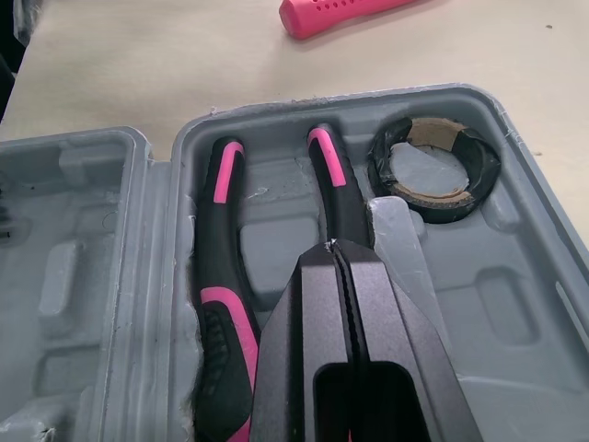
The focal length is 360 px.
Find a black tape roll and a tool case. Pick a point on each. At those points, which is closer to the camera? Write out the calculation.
Black tape roll: pixel (444, 133), depth ≈ 13.6 cm
Tool case: pixel (101, 361), depth ≈ 9.6 cm
Depths: 9.6 < 13.6
Answer: tool case
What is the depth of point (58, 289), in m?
0.12
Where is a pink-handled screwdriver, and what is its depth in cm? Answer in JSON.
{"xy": [306, 17], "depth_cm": 18.4}
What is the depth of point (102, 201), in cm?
14.4
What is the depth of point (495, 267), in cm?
11.7
